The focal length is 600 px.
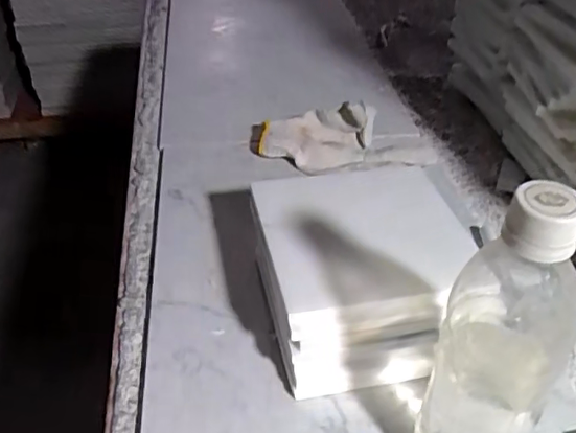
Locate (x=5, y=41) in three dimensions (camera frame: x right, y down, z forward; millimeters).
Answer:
(-905, -562, 1979)

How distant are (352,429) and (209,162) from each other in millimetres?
359

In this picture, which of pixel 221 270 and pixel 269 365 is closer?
pixel 269 365

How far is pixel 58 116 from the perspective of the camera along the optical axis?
2.064m

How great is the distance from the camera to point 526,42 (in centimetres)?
62.4

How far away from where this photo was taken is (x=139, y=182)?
64.7 centimetres

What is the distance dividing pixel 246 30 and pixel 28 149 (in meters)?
1.352

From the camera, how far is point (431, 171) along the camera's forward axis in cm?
64.5

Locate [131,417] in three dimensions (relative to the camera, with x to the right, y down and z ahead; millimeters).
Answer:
(-107, 138, 416)

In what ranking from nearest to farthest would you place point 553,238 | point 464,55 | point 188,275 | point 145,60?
point 553,238 → point 188,275 → point 464,55 → point 145,60

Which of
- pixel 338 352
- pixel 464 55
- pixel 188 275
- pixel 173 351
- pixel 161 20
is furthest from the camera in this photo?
pixel 161 20

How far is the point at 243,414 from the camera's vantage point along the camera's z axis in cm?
40.5

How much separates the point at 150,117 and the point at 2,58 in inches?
57.63

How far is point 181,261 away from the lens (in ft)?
1.739

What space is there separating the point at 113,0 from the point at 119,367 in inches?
64.55

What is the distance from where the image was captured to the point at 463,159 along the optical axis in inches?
27.30

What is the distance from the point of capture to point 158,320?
18.74 inches

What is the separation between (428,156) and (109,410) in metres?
0.404

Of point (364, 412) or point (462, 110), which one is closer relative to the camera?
point (364, 412)

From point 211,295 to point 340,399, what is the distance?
14.3 centimetres

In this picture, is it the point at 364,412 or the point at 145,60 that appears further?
the point at 145,60

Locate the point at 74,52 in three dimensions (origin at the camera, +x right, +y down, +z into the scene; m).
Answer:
(-0.697, -0.535, 2.010)

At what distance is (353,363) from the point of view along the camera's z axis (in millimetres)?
412
